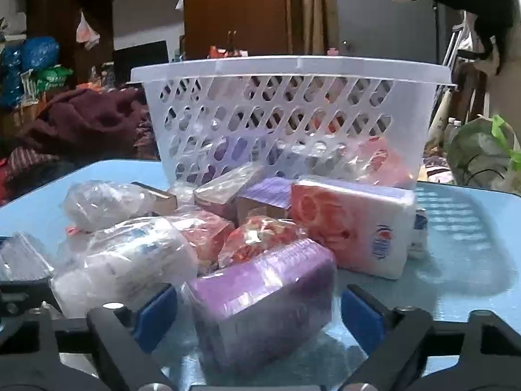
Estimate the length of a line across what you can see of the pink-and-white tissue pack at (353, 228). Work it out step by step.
Actual span ~ 7.2 cm
Edges: (294, 220), (412, 236)
Apparent span = sqrt((412 - 294)**2 + (236 - 220)**2) = 119 px
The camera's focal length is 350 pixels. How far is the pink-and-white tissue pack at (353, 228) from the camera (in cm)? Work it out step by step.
Depth = focal length * actual span / apparent span = 350 * 7.2 / 119 = 21.2 cm
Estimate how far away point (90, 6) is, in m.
2.604
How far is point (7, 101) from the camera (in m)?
2.475
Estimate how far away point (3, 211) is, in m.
0.326
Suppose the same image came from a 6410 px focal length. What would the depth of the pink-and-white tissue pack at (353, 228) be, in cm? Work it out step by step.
Depth = focal length * actual span / apparent span = 6410 * 7.2 / 119 = 387.8 cm
